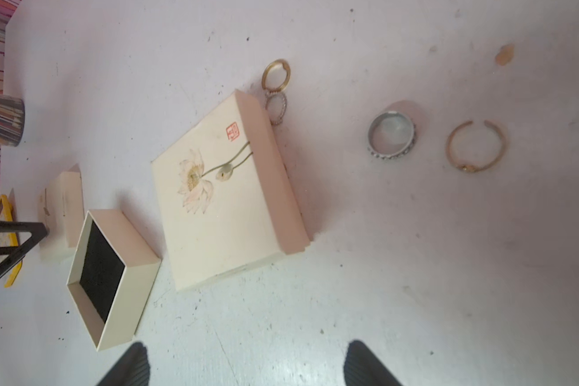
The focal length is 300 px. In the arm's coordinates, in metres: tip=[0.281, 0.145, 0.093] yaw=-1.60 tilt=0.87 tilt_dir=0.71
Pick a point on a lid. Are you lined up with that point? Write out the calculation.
Lid: at (224, 199)
Where the gripper would land if it went straight down: (347, 307)
Error right in the image ≈ -0.056 m
Error up in the image ≈ 0.054 m
Image right, in the arm's axes = (cos(yaw), sin(yaw)) = (cos(-1.60), sin(-1.60)) = (-0.029, -1.000)
Image up, in the arm's axes = (-sin(yaw), cos(yaw)) = (1.000, -0.029)
Move = error right × image right + error up × image up = -0.056 × (-0.029, -1.000) + 0.054 × (1.000, -0.029) = (0.056, 0.054) m
Target = tip + move = (0.281, 0.145) + (0.056, 0.054) = (0.337, 0.199) m
Length of the move = √(0.056² + 0.054²) = 0.078 m
Lined up (within 0.02 m)? 0.078 ≥ 0.02, so no
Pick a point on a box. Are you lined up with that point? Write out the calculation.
Box: at (137, 292)
Where the gripper would land if it went straight down: (347, 307)
Error right in the image ≈ -0.179 m
Error up in the image ≈ -0.012 m (as if seen from straight overhead; perspective puts the point's pixel above the landing spot)
Image right, in the arm's axes = (cos(yaw), sin(yaw)) = (cos(-1.60), sin(-1.60)) = (-0.029, -1.000)
Image up, in the arm's axes = (-sin(yaw), cos(yaw)) = (1.000, -0.029)
Move = error right × image right + error up × image up = -0.179 × (-0.029, -1.000) + (-0.012) × (1.000, -0.029) = (-0.007, 0.179) m
Target = tip + move = (0.281, 0.145) + (-0.007, 0.179) = (0.274, 0.324) m
Length of the move = √((-0.007)² + 0.179²) = 0.179 m
Lined up (within 0.02 m)? 0.179 ≥ 0.02, so no
